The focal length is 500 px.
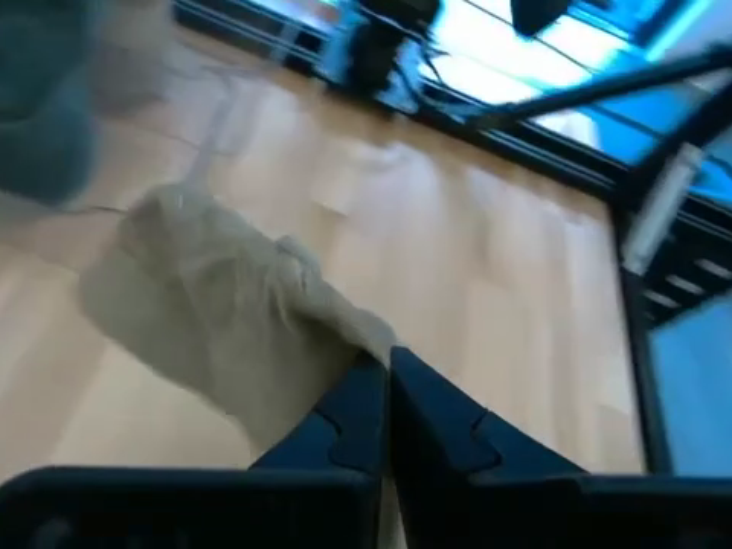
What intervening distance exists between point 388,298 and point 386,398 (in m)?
0.381

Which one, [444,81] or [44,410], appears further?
[444,81]

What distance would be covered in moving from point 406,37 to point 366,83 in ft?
0.220

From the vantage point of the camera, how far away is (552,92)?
0.584m

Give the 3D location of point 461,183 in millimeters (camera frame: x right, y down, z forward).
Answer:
(111, -107, 594)

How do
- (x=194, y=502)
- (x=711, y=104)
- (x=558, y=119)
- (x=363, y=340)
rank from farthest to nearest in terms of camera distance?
(x=558, y=119), (x=711, y=104), (x=363, y=340), (x=194, y=502)

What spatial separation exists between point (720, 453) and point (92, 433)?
1610 millimetres

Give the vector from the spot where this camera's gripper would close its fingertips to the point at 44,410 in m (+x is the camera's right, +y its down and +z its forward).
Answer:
(-0.217, 0.072, 0.202)

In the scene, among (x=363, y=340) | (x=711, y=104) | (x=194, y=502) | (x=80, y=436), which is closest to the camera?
(x=194, y=502)

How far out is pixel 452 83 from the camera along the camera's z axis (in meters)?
0.664

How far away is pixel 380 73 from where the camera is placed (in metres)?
0.587

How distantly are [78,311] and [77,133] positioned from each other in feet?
0.465

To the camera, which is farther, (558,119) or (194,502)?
(558,119)

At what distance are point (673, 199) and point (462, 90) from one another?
28.6cm

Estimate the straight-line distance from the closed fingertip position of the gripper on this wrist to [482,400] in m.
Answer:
0.355

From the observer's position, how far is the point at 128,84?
458 mm

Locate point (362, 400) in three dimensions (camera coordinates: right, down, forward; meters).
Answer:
(-0.001, 0.019, 0.075)

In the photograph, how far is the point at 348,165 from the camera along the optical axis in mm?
542

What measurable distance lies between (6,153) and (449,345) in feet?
1.265

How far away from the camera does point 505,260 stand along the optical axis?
0.549 meters

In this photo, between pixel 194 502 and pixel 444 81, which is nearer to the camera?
pixel 194 502

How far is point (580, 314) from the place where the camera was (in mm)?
542

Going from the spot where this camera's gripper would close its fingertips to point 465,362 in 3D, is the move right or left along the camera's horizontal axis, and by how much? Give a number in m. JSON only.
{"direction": "right", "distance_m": 0.088}

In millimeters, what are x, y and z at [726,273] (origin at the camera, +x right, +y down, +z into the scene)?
(495, -1, 714)

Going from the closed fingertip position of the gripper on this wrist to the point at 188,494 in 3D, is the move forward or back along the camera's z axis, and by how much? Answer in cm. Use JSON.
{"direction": "back", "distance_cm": 7.6}

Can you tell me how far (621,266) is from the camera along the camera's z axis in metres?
0.613

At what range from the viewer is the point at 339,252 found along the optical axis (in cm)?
47.3
